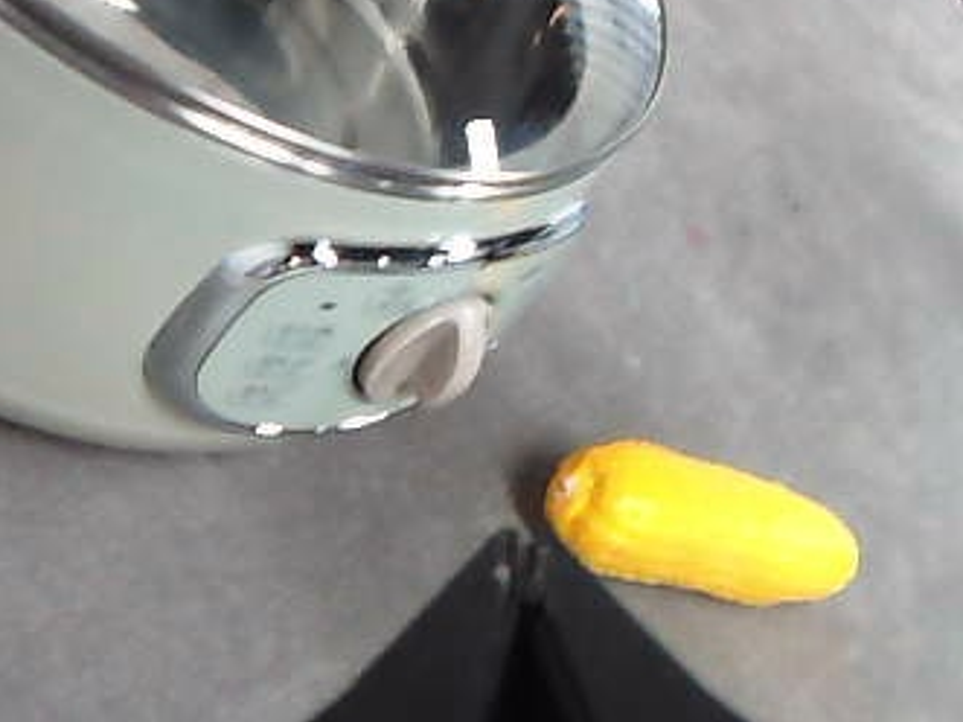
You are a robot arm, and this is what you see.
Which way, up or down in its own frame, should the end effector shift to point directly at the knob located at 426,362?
Down.
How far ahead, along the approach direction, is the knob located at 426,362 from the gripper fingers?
19.4 cm.
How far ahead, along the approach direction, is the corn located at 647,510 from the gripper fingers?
25.9 cm.
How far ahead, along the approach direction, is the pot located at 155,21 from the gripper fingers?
32.0 cm.
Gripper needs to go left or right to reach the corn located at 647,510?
Right.
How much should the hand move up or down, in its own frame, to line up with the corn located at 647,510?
13.8 cm down.
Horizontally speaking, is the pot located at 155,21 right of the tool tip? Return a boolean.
False
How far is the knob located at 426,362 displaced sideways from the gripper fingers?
2.4 cm to the left.
